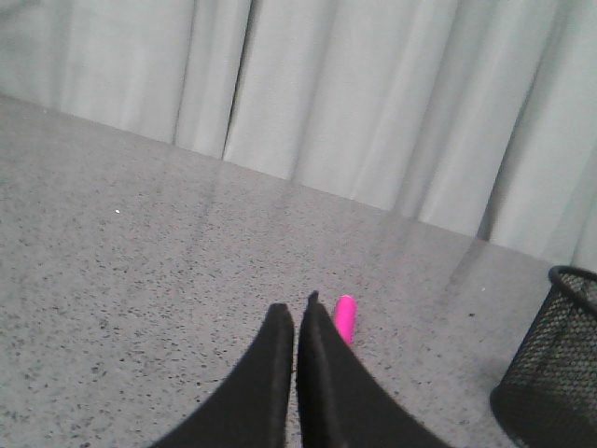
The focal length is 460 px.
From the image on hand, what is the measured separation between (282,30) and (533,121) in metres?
0.374

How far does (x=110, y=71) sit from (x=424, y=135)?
44.6cm

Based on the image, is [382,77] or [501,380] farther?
[382,77]

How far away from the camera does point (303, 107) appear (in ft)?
2.106

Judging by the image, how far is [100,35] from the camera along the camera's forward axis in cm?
61.8

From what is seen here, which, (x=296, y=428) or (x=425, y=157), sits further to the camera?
(x=425, y=157)

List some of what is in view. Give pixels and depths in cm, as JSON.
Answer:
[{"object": "pen", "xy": [344, 318], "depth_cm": 31.8}, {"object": "bin", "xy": [552, 369], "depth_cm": 27.2}]

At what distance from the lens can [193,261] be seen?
355mm

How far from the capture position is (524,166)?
667 millimetres

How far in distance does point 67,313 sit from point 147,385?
69 millimetres

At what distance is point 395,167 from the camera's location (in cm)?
66.3

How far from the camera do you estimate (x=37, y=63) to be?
630 millimetres

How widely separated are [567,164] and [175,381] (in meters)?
0.624

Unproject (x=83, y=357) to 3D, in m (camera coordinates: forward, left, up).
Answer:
(0.230, 0.107, -0.075)

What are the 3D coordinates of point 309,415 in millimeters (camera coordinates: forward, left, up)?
(87, -2, -40)

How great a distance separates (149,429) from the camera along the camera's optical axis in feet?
0.665

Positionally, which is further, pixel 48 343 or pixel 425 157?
pixel 425 157

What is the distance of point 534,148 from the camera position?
65.8 centimetres
